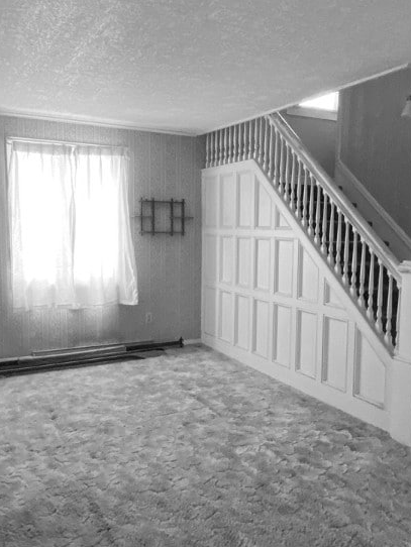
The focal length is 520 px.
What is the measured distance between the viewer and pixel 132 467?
3.14 meters

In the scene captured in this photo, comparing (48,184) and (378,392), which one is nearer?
(378,392)

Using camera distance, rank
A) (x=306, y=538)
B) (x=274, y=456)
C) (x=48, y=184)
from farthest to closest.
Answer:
(x=48, y=184), (x=274, y=456), (x=306, y=538)

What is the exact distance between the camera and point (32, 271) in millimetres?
5402

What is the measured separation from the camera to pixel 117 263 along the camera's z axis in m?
5.85

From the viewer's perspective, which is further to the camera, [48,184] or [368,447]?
[48,184]

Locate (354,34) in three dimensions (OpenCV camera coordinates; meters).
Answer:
(0.83, -1.32, 2.92)

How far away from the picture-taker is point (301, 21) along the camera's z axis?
2.74 meters

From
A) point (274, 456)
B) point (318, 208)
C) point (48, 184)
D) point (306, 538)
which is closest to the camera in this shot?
point (306, 538)

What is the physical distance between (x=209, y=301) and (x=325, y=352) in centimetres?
224

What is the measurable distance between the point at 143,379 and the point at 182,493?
2.16 m

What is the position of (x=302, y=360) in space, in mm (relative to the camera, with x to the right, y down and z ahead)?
(868, 783, 4632)

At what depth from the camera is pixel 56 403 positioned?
4.29 meters

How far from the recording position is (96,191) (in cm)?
567

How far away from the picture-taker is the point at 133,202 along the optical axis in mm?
5963

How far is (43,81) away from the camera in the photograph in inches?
158

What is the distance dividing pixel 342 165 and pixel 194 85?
103 inches

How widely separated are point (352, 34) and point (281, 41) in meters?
0.40

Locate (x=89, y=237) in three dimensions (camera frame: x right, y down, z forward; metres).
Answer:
(-1.24, -0.38, 5.64)

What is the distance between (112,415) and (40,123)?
10.4ft

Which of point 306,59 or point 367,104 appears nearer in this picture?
point 306,59

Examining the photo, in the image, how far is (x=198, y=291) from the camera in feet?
21.2

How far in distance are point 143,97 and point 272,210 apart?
1.57 meters
